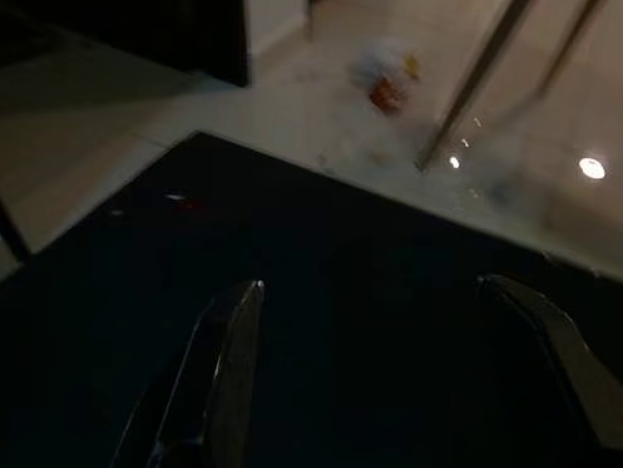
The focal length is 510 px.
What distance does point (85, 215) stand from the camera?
1.09 metres

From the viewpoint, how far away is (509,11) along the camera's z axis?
0.94 metres

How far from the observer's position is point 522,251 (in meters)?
1.06

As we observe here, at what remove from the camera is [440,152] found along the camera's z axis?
51.18 inches

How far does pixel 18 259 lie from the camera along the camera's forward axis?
1014 millimetres
